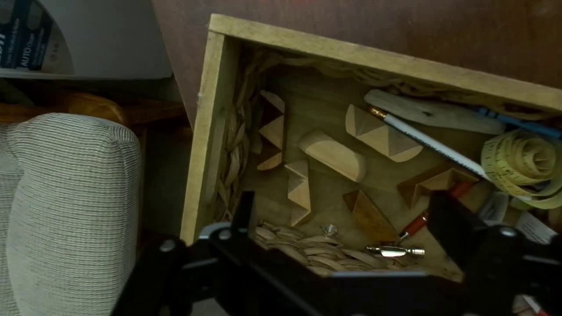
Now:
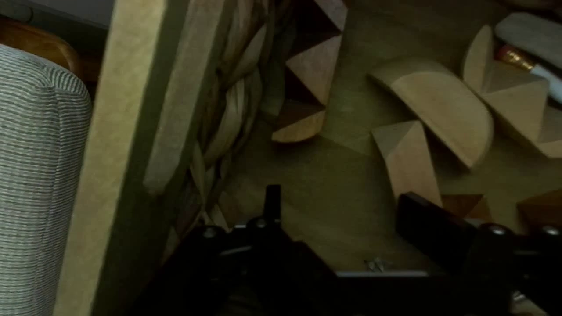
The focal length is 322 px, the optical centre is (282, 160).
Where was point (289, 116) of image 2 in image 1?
[265, 155]
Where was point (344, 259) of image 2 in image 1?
[310, 228]
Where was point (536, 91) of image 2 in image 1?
[383, 131]
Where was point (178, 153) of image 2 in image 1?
[213, 187]
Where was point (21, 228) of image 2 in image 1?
[108, 238]
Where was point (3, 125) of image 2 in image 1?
[90, 170]
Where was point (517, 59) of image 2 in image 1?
[377, 112]
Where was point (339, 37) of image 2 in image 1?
[282, 116]
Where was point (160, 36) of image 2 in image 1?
[205, 155]
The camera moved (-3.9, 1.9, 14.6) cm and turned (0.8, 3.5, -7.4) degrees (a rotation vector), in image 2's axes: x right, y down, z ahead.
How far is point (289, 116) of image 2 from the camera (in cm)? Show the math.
In image 1: (265, 155)
Lens distortion: small
Without the rotation = (265, 155) rotated by (-0.8, -3.5, 7.4) degrees = (246, 156)
Parallax in x = 246 - 289 = -43 px
Pixels from centre = 246 - 282 = -36 px
Depth = (focal length · move right - pixels from centre · move ahead) / parallax = (322 · (-3.9) - (-36) · 14.6) / (-43) = (-1255.8 - (-525.6)) / (-43) = -730.2 / (-43) = 17.0 cm
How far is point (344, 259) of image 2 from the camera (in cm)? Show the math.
In image 1: (310, 228)
Lens distortion: small
Without the rotation = (310, 228) rotated by (-0.8, -3.5, 7.4) degrees = (281, 234)
Parallax in x = 281 - 344 = -63 px
Pixels from centre = 281 - 282 = -1 px
Depth = (focal length · move right - pixels from centre · move ahead) / parallax = (322 · (-3.9) - (-1) · 14.6) / (-63) = (-1255.8 - (-14.6)) / (-63) = -1241.2 / (-63) = 19.7 cm
